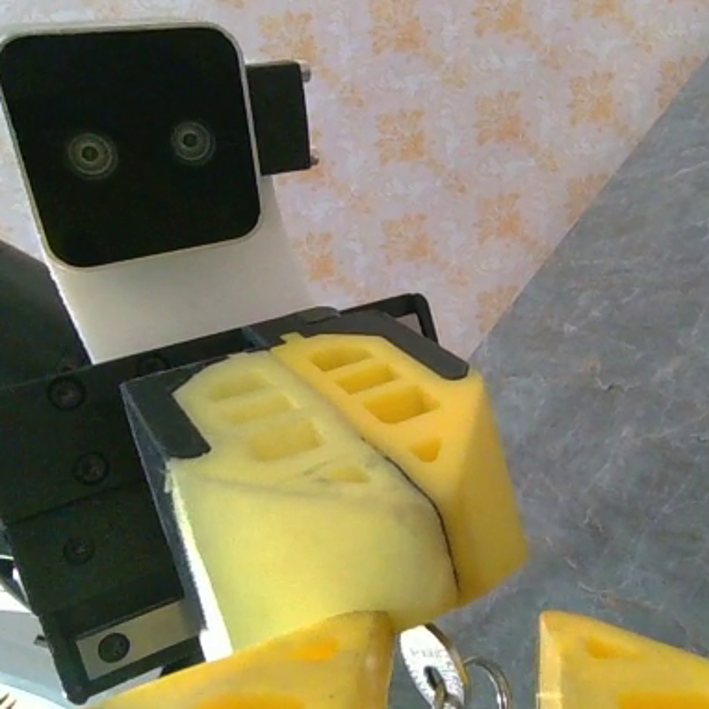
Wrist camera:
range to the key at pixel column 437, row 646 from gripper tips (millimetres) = 12
